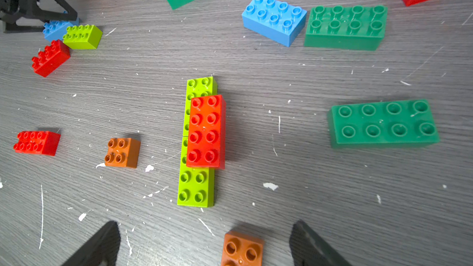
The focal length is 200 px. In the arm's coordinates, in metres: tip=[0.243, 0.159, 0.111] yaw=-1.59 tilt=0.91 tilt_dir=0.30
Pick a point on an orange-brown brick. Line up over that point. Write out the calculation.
Orange-brown brick: pixel (241, 260)
Where the gripper would land: (249, 217)
Error right in the image ≈ -0.004 m
Error up in the image ≈ -0.028 m
Image right, in the arm's axes = (cos(yaw), sin(yaw)) = (cos(-1.59), sin(-1.59)) = (-0.019, -1.000)
Image up, in the arm's axes = (-sin(yaw), cos(yaw)) = (1.000, -0.019)
Move = error right × image right + error up × image up = -0.004 × (-0.019, -1.000) + (-0.028) × (1.000, -0.019) = (-0.028, 0.005) m
Goal = tip + move = (0.243, 0.159) + (-0.028, 0.005) = (0.215, 0.164) m
Distance to move = √((-0.028)² + 0.005²) = 0.028 m
Already lined up (within 0.02 m)? 0.028 ≥ 0.02, so no
